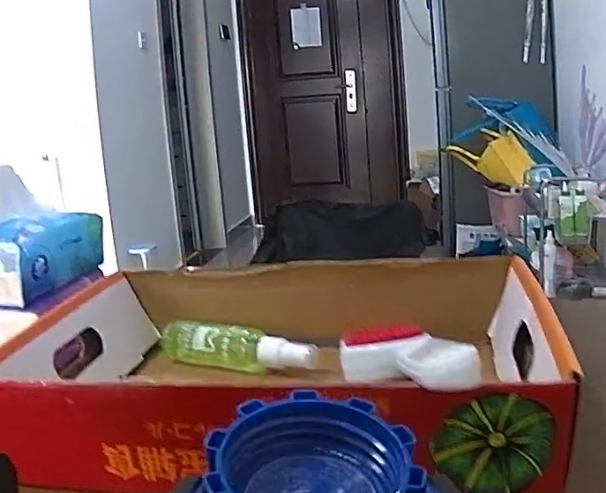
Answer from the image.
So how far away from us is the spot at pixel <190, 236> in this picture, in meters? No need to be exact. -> 3.9 meters
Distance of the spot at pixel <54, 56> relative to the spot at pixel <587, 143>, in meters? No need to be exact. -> 2.3 meters
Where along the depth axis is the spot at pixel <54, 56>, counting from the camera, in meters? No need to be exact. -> 2.7 meters
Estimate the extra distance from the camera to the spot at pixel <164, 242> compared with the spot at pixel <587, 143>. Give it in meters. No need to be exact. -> 1.2 meters
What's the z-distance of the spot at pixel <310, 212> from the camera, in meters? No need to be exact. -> 1.9 meters
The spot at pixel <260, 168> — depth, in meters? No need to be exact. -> 5.0 meters
